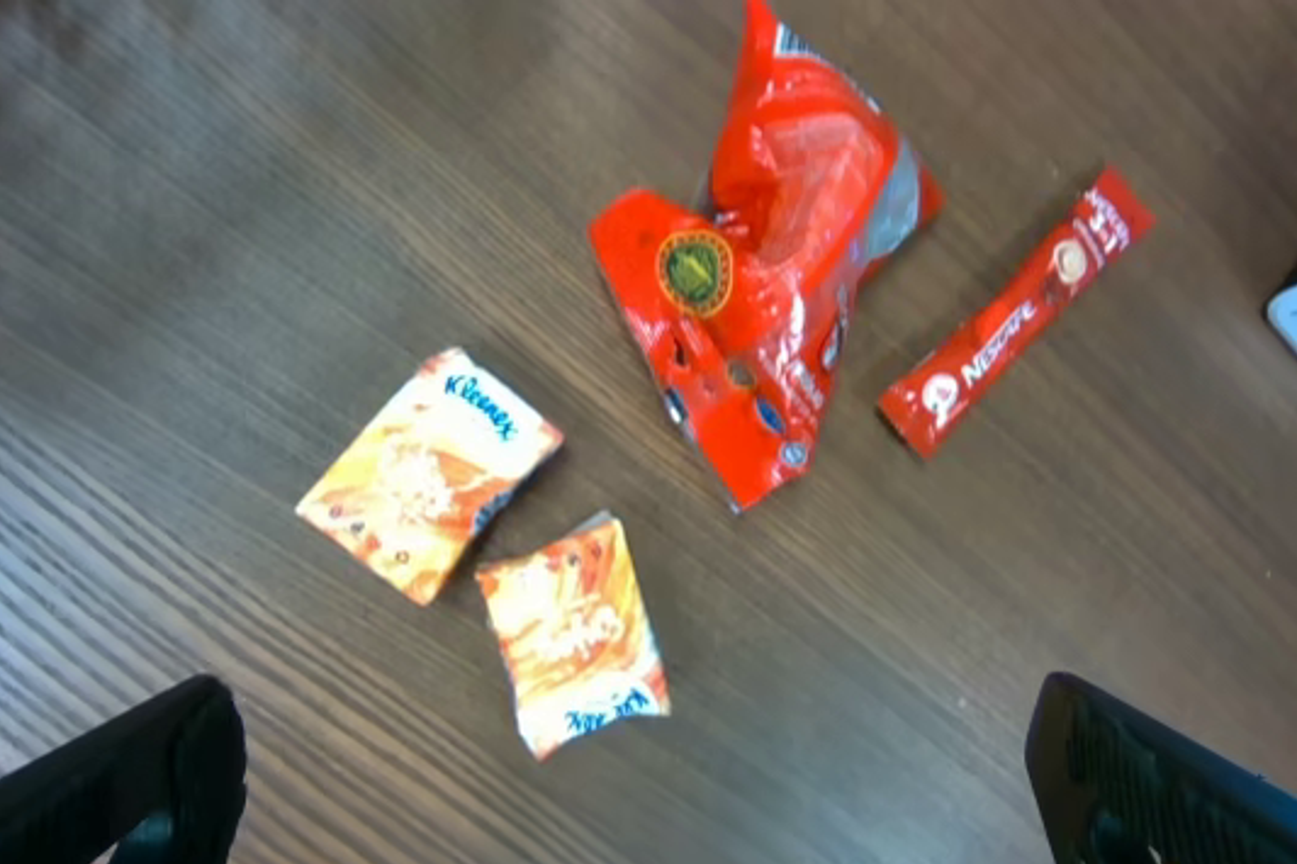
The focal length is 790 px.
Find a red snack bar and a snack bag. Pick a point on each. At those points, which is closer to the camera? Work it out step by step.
Red snack bar: pixel (935, 393), depth ≈ 31.4 cm
Snack bag: pixel (736, 276), depth ≈ 24.3 cm
Comparison: 24.3 < 31.4
Closer to the camera: snack bag
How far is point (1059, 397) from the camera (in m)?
0.34
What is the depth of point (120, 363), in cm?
25.7
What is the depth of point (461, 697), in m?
0.28
